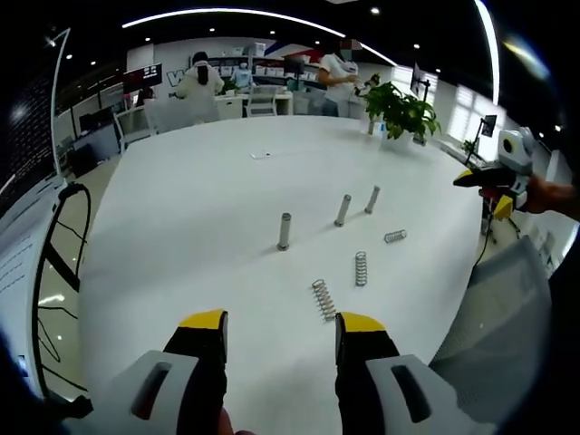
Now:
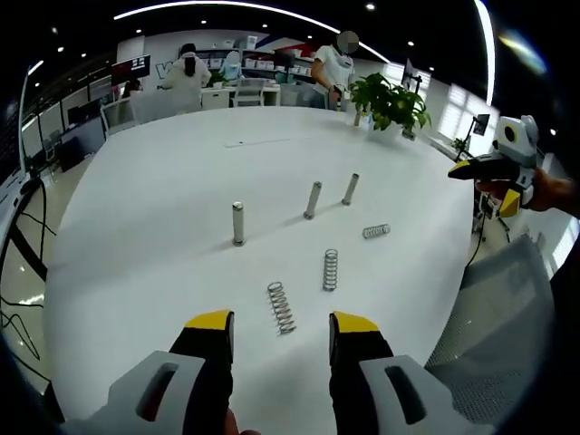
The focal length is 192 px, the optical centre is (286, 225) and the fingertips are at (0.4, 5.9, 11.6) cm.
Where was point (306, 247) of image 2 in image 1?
[338, 251]
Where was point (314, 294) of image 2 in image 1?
[349, 289]
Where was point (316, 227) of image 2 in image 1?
[346, 234]
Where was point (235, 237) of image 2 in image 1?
[280, 243]
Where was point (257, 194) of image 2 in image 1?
[292, 204]
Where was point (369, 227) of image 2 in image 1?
[389, 232]
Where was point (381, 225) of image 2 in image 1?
[400, 230]
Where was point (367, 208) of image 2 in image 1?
[386, 216]
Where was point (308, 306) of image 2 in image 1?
[344, 299]
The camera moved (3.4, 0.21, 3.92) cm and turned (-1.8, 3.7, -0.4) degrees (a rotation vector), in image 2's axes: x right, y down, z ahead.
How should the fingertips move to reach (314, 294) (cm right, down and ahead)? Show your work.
In image 1: (349, 289)
Lens distortion: too large to triangulate
Estimated depth ≈ 19.2 cm
Right of the camera ≈ 3.0 cm
Down from the camera ≈ 7.2 cm
Offset = (right, down, depth) − fingertips = (3.0, 7.2, 19.2) − (0.4, 5.9, 11.6) = (2.6, 1.3, 7.6) cm
Would closing now pinch that exact spot? no
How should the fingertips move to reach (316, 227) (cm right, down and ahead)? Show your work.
In image 1: (346, 234)
Lens distortion: too large to triangulate
Estimated depth ≈ 26.8 cm
Right of the camera = (x − centre x) × depth / focal length = (316 − 286) × 26.8 / 192 = 4.2 cm
Down from the camera = (y − centre y) × depth / focal length = (227 − 225) × 26.8 / 192 = 0.3 cm
Offset = (right, down, depth) − fingertips = (4.2, 0.3, 26.8) − (0.4, 5.9, 11.6) = (3.8, -5.6, 15.2) cm
Would closing now pinch that exact spot? no
